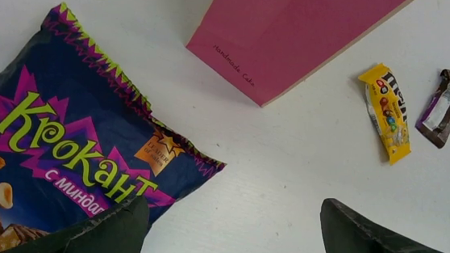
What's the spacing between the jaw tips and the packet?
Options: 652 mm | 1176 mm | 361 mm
361 mm
